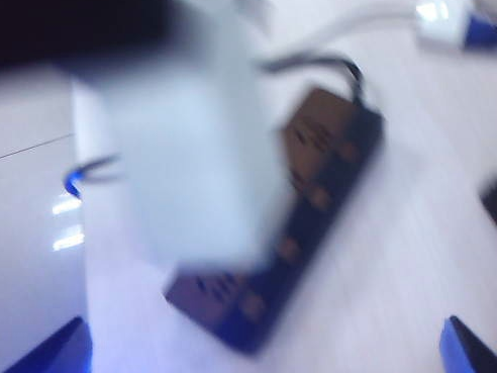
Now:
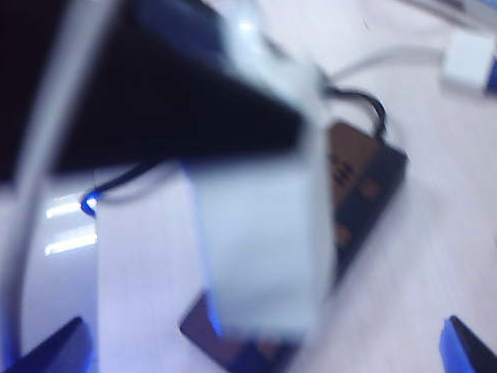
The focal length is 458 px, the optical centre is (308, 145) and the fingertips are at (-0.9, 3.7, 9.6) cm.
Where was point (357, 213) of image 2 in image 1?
[334, 175]
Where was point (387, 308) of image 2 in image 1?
[370, 267]
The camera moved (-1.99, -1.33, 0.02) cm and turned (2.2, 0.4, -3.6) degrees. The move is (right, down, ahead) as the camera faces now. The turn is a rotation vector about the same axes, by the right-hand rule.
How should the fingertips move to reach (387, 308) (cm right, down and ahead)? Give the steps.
In image 1: (370, 267)
Lens distortion: small
Without the rotation = (370, 267) rotated by (-2.2, -0.4, 3.6) degrees = (359, 290)
Shift in x = 359 − 387 = -28 px
Pixels from centre = 359 − 308 = 51 px
Depth = (focal length × move right − pixels from centre × move ahead) / shift = (458 × (-1.99) − 51 × 0.02) / (-28) = (-911.42 − 1.02) / (-28) = -912.44 / (-28) = 32.6 cm
Right of the camera = (x − centre x) × depth / focal length = (387 − 308) × 32.6 / 458 = 5.6 cm
Down from the camera = (y − centre y) × depth / focal length = (308 − 145) × 32.6 / 458 = 11.6 cm
From the fingertips = (right, down, depth) − fingertips = (5.6, 11.6, 32.6) − (-0.9, 3.7, 9.6) = (6.5, 7.9, 23.0) cm
Between the fingers? no
